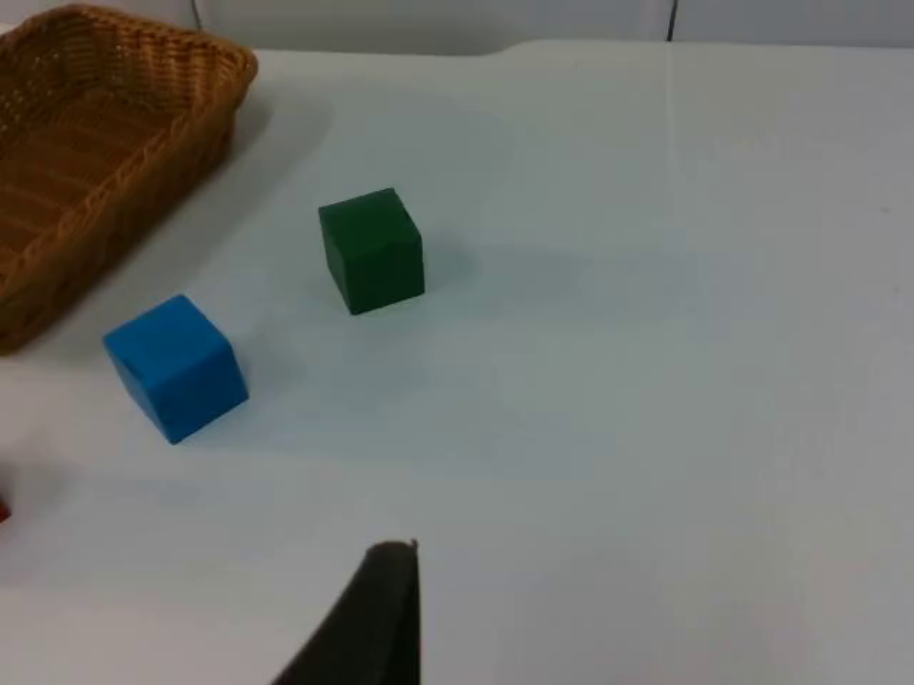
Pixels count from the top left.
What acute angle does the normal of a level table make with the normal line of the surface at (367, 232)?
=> 1 deg
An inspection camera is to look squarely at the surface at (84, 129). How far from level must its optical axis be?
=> 89 deg
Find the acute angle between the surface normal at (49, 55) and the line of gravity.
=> 73 deg
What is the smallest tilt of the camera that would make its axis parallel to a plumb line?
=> 41 deg
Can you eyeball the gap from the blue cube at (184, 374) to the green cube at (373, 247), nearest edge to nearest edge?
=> 7.7 cm
